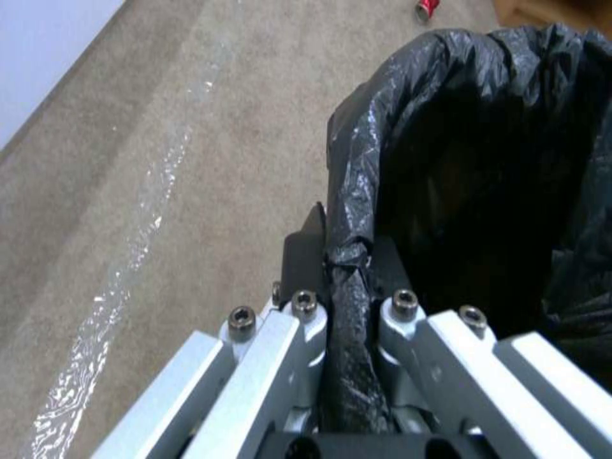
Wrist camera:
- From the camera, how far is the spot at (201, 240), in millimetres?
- Approximately 541 mm.
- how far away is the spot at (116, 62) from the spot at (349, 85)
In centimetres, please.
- About 53.4 cm, straight-line.
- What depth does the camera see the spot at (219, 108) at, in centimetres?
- Around 66.8 cm.
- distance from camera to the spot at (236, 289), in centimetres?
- Roughly 52.2 cm.
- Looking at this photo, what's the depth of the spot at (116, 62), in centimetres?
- 64.4 cm.
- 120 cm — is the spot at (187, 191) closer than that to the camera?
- yep
